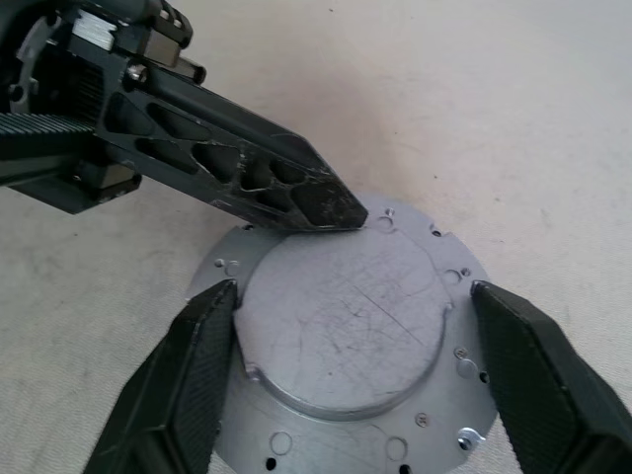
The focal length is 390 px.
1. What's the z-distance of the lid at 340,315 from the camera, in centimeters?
roughly 9.7 cm
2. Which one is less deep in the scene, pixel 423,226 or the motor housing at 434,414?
the motor housing at 434,414
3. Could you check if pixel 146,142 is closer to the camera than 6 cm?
no
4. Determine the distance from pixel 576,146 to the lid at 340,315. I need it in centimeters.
roughly 15.7 cm
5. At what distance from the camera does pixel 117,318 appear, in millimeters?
roughly 133 mm
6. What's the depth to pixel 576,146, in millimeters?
roughly 181 mm
